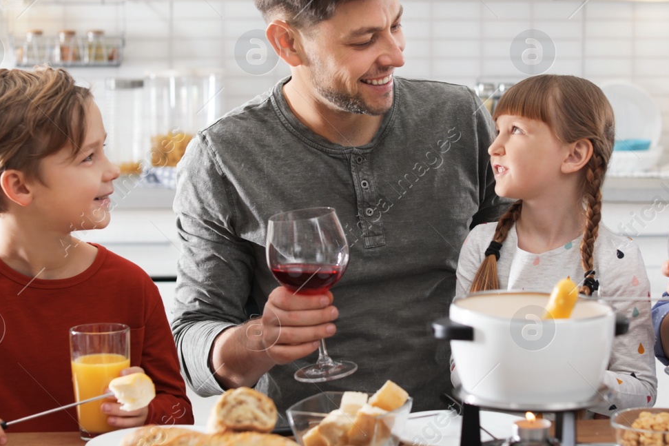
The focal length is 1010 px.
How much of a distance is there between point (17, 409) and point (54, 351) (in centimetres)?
10

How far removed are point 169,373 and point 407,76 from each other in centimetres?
238

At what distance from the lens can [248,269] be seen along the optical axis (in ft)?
6.16

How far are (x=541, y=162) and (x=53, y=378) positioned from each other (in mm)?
891

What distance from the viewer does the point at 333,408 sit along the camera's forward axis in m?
1.25

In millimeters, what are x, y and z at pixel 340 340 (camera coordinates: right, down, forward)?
(10, 209, 1809)

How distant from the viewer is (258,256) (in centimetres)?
187

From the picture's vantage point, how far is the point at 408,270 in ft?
6.02

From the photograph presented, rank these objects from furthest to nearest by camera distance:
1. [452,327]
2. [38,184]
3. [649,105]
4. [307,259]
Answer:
[649,105] > [38,184] > [307,259] > [452,327]

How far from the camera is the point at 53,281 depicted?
5.49 feet

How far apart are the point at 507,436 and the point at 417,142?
2.59ft

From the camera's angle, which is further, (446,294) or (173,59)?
(173,59)

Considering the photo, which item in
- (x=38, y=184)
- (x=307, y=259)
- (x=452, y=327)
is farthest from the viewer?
(x=38, y=184)

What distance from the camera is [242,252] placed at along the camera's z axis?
1.86m

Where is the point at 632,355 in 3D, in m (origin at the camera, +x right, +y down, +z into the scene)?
(0.47, 0.21, 1.56)

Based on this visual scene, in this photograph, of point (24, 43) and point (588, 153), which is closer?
point (588, 153)

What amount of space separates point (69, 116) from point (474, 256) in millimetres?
734

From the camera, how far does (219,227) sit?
184 centimetres

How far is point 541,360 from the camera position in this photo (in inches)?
40.3

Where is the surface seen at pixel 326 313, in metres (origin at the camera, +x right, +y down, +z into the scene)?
(-0.01, 0.12, 1.36)

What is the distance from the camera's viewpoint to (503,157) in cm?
178

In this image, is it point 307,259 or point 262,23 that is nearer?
point 307,259

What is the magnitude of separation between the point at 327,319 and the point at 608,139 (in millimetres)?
740
